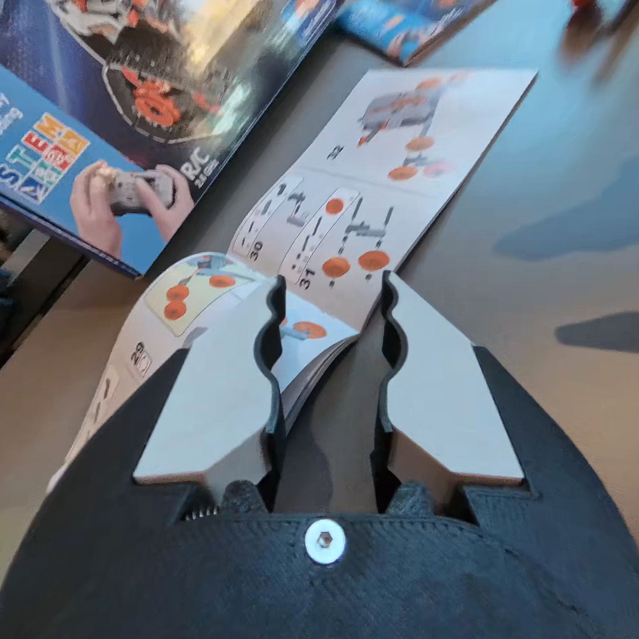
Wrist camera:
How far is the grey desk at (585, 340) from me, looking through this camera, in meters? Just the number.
0.123
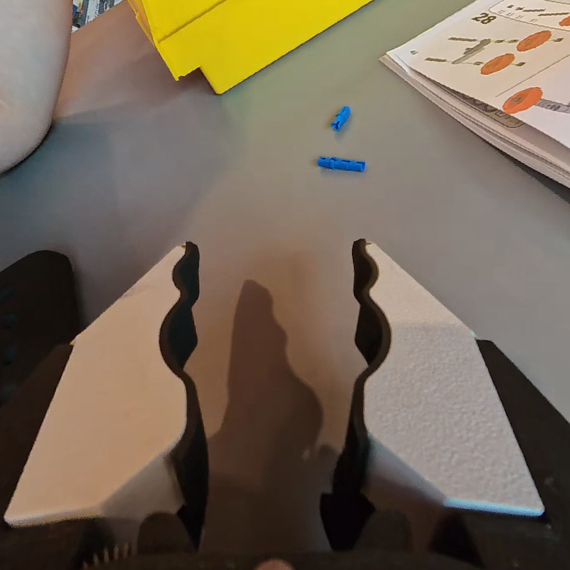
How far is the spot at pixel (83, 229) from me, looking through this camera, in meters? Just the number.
0.271
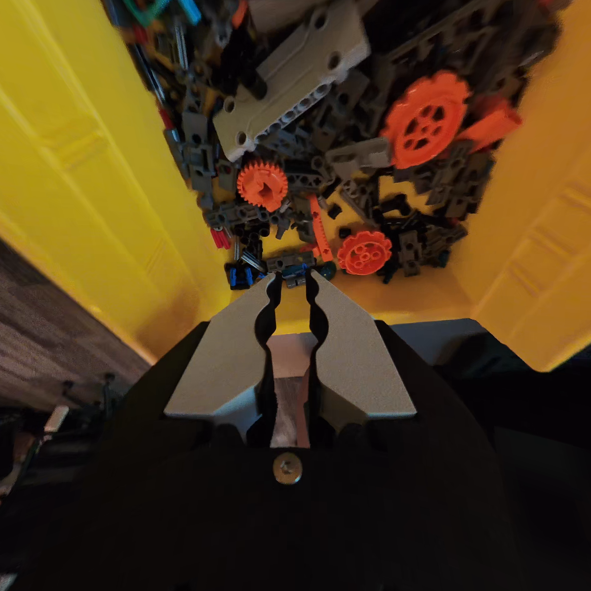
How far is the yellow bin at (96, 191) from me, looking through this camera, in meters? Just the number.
0.092
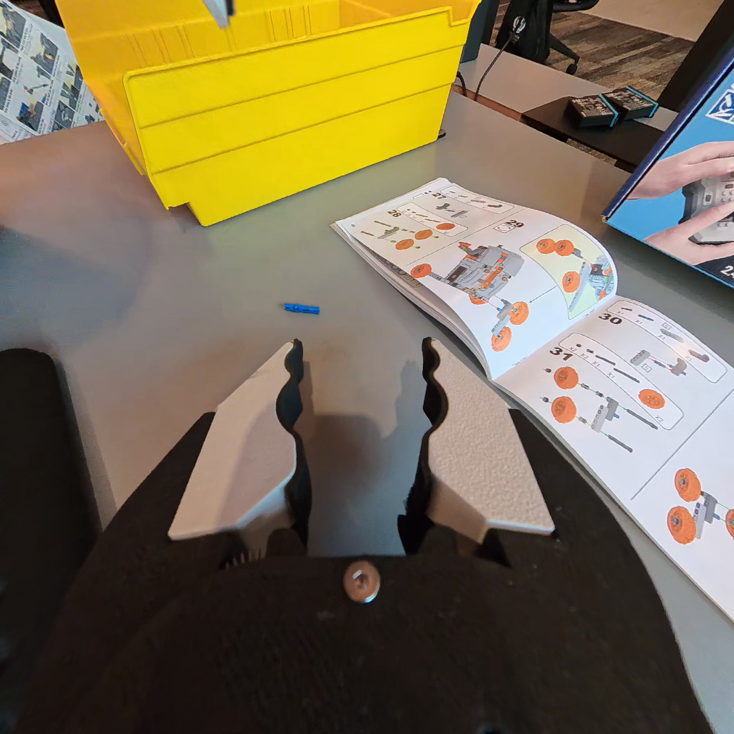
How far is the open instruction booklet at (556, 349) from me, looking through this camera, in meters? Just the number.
0.192
